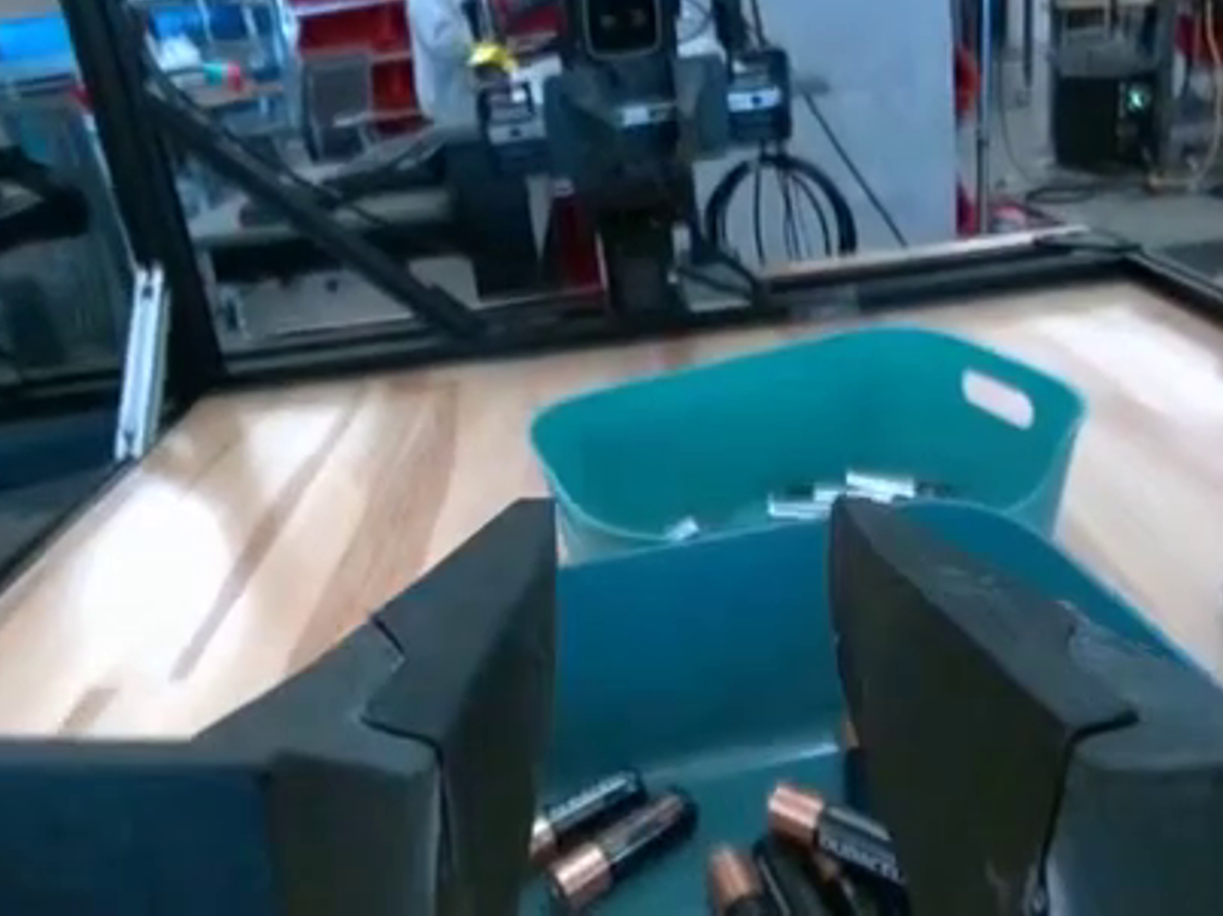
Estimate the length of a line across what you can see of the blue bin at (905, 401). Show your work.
True size ≈ 23.1 cm
Edges: (539, 453), (1078, 424)
Size in pixels = sqrt((1078 - 539)^2 + (453 - 424)^2) = 540 px
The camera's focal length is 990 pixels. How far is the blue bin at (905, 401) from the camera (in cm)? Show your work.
Distance from the camera = focal length * true size / size in pixels = 990 * 23.1 / 540 = 42.4 cm
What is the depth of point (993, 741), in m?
0.068
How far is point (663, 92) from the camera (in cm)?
56.9
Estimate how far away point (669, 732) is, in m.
0.325
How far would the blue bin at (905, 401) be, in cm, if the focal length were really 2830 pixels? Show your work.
Distance from the camera = focal length * true size / size in pixels = 2830 * 23.1 / 540 = 121.1 cm
